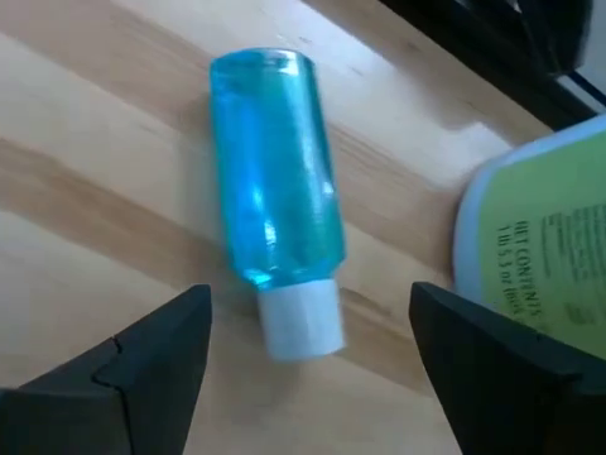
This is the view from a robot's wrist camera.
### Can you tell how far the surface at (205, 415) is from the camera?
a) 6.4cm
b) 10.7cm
b) 10.7cm

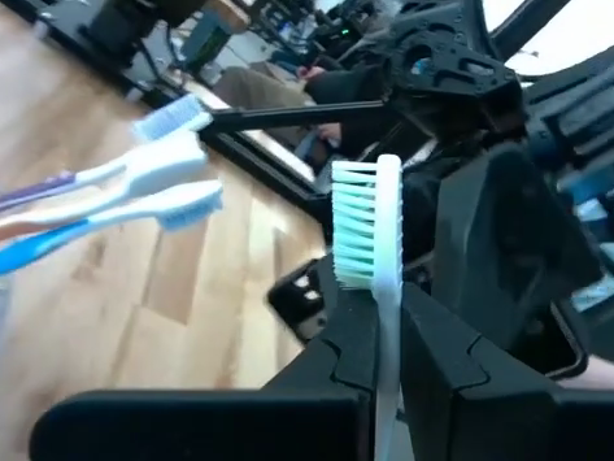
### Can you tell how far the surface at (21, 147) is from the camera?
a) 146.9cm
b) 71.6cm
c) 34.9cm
c) 34.9cm

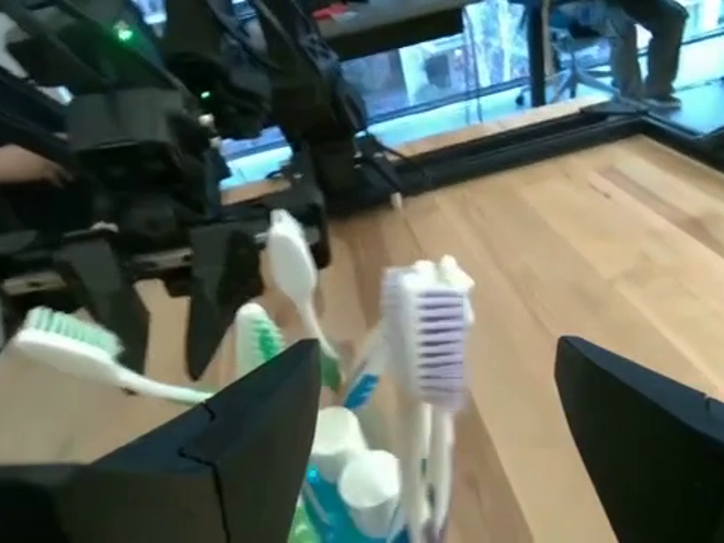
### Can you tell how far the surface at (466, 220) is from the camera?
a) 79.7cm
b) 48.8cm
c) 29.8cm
b) 48.8cm

